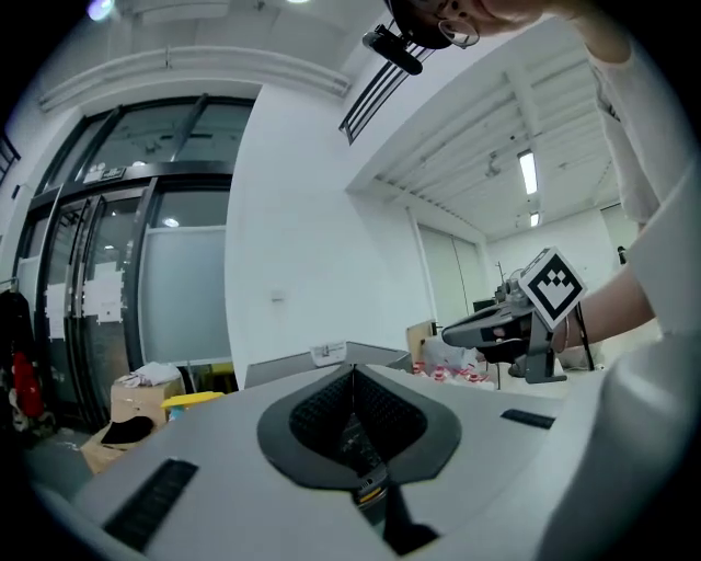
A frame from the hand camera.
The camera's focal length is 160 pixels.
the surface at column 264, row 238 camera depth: 1.22 m
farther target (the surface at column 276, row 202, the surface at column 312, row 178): The surface at column 312, row 178
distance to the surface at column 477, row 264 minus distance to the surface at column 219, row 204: 2.66 m
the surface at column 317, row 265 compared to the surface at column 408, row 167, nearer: The surface at column 317, row 265
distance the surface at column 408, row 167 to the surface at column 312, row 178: 1.20 m
